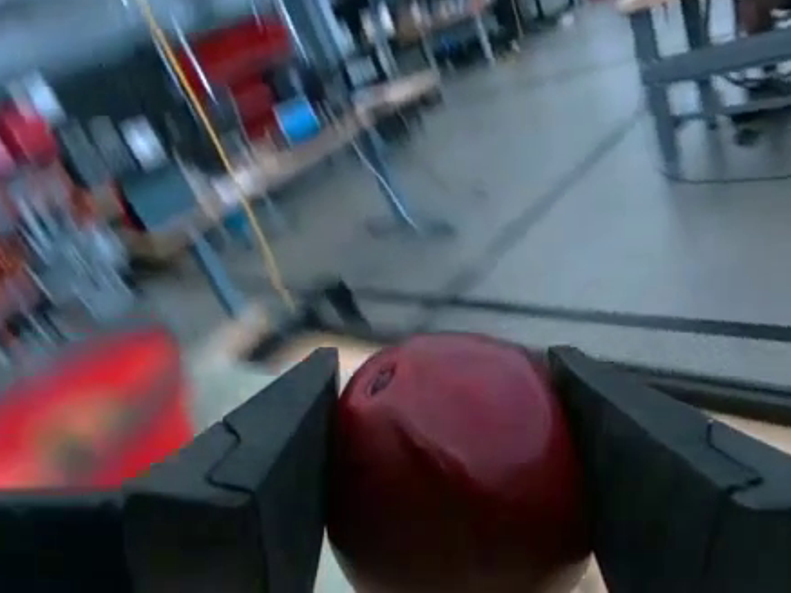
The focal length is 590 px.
The gap between the jaw tips and the dark red apple at [455, 440] is about 2.8 centimeters.
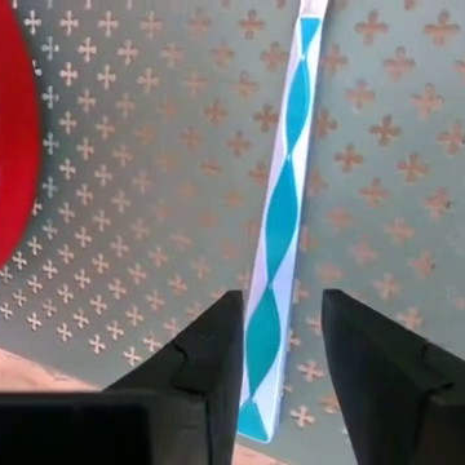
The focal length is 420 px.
The gap between the jaw tips and the silver-and-blue knife at [284, 194] is about 3.0 centimeters.
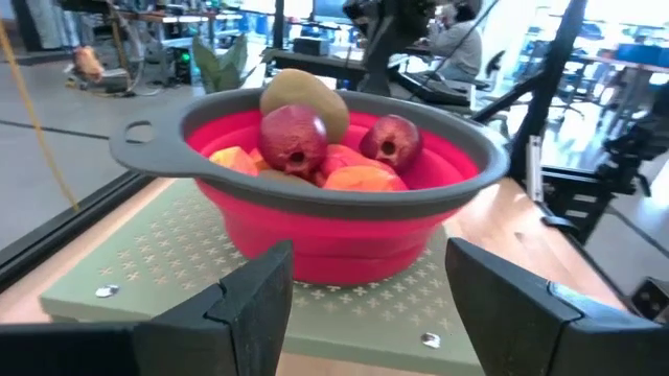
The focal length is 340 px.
The gap between the jaw tips and the red collapsible bowl at [345, 226] is about 3.5 centimeters.
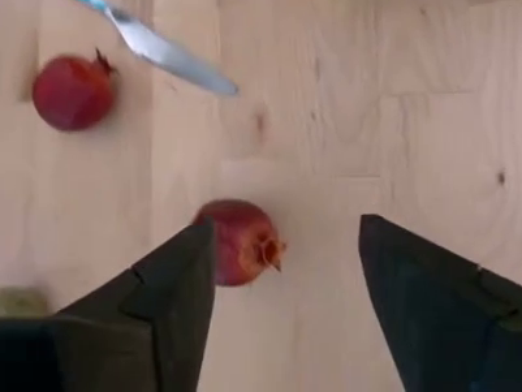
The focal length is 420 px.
The gap between the jaw tips and the dark red fruit at [237, 238] is about 10.1 centimeters.
